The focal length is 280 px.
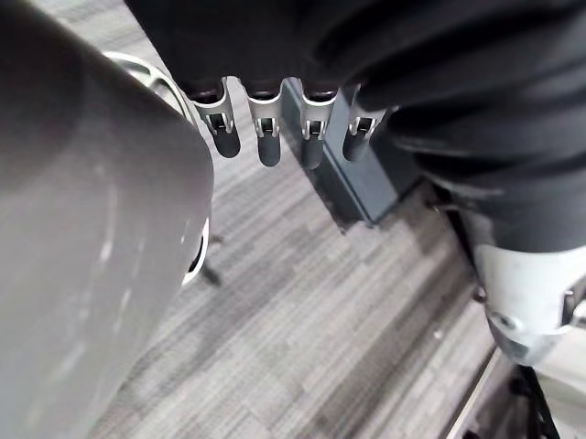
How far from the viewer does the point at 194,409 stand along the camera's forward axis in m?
0.563

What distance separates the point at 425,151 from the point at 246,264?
587 mm

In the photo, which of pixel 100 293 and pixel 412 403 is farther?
pixel 412 403

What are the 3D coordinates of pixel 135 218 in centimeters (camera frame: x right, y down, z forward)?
(-6.6, -0.4, 11.1)

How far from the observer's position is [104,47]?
519 mm

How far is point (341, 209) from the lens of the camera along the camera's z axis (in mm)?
733

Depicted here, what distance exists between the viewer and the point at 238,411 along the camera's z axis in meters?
0.599

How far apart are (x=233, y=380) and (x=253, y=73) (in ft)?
2.135

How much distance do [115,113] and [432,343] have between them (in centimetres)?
98.3

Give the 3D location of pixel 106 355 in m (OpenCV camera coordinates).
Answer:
(-0.079, 0.052, 0.113)

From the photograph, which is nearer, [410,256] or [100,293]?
[100,293]

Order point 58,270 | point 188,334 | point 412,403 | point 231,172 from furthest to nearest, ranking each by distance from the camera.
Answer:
point 412,403 > point 231,172 > point 188,334 > point 58,270

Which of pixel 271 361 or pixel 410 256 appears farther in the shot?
pixel 410 256

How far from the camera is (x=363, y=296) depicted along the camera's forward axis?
0.762 metres

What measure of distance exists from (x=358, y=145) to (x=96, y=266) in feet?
0.423

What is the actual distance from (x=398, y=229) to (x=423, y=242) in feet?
0.356

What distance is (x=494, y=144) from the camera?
6.0 cm

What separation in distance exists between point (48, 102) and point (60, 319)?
0.065 metres

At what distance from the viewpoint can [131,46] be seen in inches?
21.18

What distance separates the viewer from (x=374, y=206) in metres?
0.640

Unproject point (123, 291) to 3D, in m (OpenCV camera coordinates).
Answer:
(-0.071, 0.025, 0.111)

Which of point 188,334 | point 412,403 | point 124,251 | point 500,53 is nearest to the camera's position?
point 500,53

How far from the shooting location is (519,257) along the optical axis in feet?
0.283
